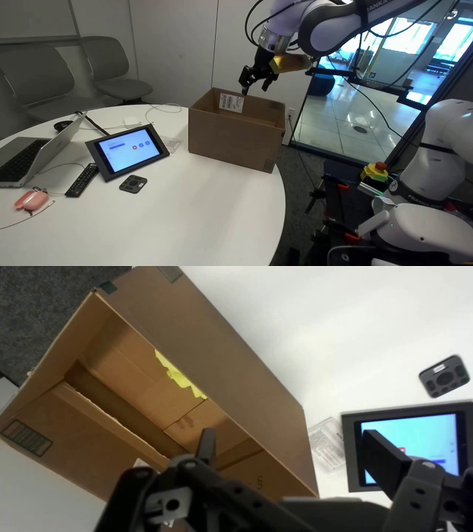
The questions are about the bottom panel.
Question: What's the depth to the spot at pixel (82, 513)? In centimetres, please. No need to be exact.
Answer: 125 centimetres

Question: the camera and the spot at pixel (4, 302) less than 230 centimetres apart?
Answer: Yes

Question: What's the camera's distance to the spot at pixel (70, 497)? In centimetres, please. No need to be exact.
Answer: 125 centimetres

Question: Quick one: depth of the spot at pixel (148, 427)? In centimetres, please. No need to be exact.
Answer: 72 centimetres

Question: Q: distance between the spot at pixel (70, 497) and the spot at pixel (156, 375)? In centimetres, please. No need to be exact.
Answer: 97 centimetres

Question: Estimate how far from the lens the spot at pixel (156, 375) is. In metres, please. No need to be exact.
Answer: 0.65 metres

